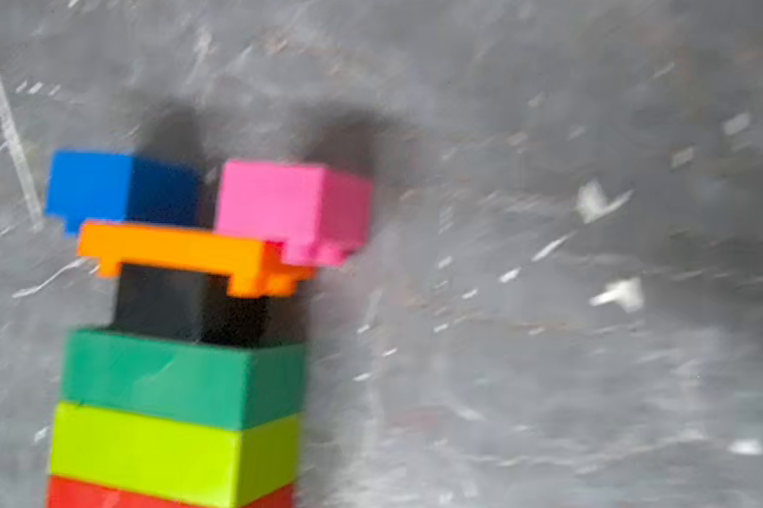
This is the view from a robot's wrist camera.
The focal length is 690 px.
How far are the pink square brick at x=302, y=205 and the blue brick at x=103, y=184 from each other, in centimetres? Around 6.8 centimetres.
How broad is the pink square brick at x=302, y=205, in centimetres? Around 2.5 centimetres.
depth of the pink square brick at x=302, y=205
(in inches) Around 7.4 inches.
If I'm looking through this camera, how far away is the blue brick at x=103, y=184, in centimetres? Around 20.9 centimetres.
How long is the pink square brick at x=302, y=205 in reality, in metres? Around 0.042 metres.
